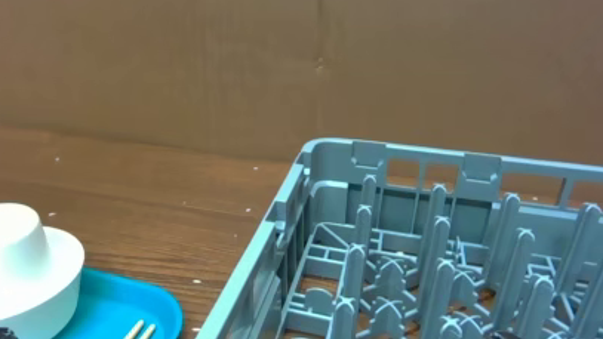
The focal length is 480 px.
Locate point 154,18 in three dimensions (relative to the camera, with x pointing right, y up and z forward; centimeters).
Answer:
(-19.1, 19.6, 61.0)

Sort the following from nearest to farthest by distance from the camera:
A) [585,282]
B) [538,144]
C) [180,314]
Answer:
[180,314]
[585,282]
[538,144]

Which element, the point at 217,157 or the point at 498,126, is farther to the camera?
the point at 217,157

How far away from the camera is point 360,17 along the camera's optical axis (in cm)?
55.8

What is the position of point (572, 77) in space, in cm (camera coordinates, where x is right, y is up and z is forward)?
(28.2, 9.6, 53.8)

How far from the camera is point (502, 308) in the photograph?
0.361m

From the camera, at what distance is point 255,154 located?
65.5 cm

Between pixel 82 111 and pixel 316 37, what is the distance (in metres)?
0.370

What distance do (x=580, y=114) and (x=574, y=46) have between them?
0.074 meters

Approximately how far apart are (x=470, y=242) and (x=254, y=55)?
0.335m

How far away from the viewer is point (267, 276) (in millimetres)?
300

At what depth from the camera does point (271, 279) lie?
0.311m

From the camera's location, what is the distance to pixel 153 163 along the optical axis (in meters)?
0.628

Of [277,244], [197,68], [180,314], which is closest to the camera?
[277,244]

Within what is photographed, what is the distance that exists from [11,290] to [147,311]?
0.325ft

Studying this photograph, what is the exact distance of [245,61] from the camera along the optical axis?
1.991 ft

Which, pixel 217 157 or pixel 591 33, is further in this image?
pixel 217 157

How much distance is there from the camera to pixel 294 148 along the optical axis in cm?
63.8

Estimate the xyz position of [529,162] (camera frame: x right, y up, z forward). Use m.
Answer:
(0.181, 0.006, 0.407)

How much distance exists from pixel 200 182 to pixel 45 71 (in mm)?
317

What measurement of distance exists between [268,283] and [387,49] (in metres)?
0.356

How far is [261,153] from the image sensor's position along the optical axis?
65.1 centimetres

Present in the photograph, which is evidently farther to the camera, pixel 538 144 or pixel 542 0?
pixel 538 144
